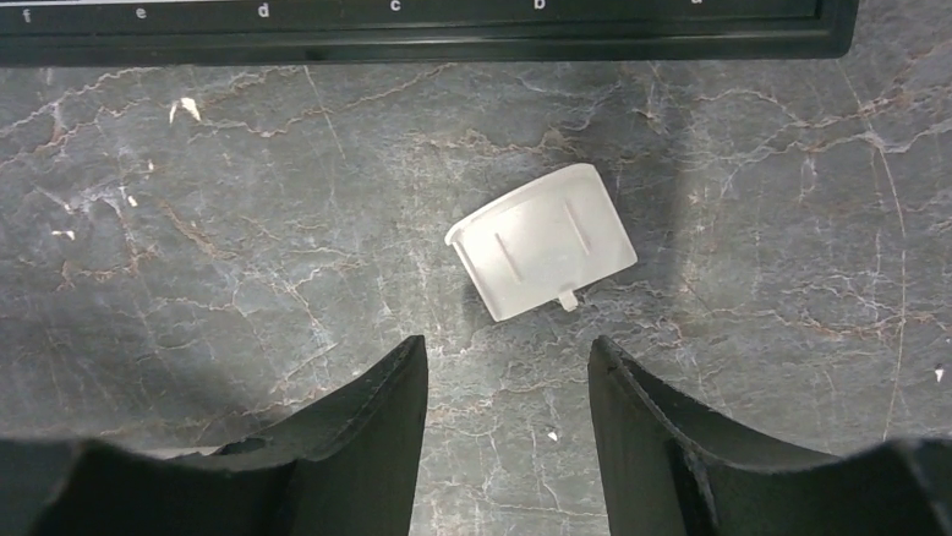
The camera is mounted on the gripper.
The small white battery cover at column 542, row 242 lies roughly 3 centimetres from the fingertips.
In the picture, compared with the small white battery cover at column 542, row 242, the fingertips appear lower.
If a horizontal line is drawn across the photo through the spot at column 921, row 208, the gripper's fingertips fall below it.
